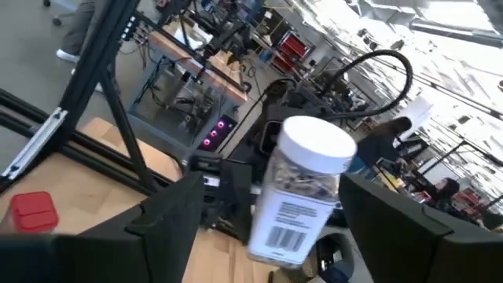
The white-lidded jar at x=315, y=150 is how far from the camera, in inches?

5.8

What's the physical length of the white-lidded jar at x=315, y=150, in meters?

0.110

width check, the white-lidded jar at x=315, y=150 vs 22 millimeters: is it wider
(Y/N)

Y

